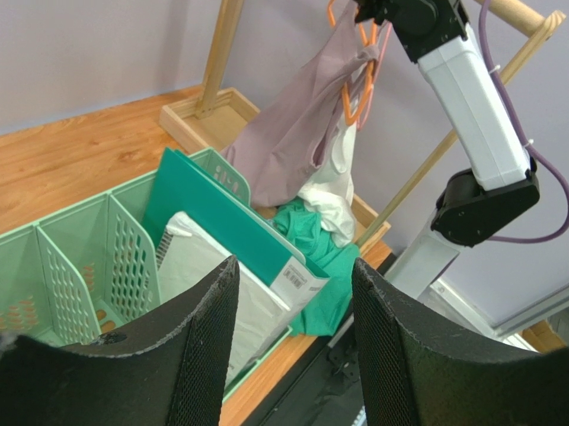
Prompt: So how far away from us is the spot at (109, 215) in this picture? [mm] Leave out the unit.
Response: 465

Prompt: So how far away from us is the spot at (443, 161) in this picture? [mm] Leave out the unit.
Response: 833

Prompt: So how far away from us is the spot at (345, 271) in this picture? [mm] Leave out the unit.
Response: 771

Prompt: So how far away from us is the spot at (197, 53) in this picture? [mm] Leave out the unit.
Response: 1028

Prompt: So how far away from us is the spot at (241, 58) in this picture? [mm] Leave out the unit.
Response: 1059

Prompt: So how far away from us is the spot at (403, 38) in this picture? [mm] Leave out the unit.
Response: 387

